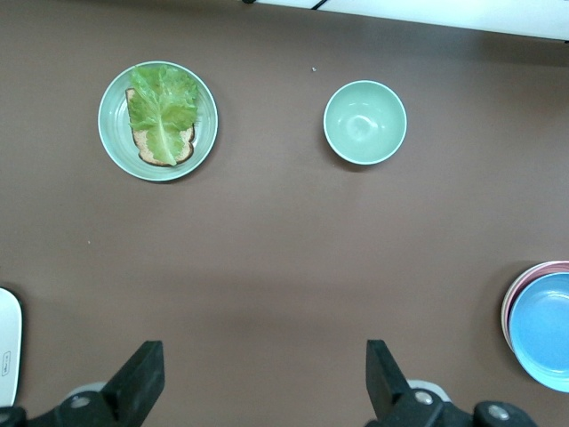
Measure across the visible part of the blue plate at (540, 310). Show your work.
Real size ~ 17.5 cm
Opposite edges: (539, 278), (539, 382)
Apparent size = 382 - 278 = 104 px
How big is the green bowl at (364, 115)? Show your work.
Real size ~ 13.4 cm
Opposite edges: (365, 80), (365, 164)
Apparent size = 164 - 80 = 84 px
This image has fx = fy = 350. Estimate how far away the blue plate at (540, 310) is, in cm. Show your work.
Distance from the camera = focal length * real size / apparent size = 350 * 17.5 / 104 = 58.9 cm
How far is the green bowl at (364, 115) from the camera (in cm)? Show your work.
Distance from the camera = focal length * real size / apparent size = 350 * 13.4 / 84 = 55.8 cm
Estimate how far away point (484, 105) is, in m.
0.604
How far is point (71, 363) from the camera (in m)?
0.604
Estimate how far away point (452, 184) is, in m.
0.607
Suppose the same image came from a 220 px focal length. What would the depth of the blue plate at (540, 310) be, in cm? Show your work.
Distance from the camera = focal length * real size / apparent size = 220 * 17.5 / 104 = 37.0 cm
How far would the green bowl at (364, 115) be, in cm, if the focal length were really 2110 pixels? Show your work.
Distance from the camera = focal length * real size / apparent size = 2110 * 13.4 / 84 = 336.6 cm
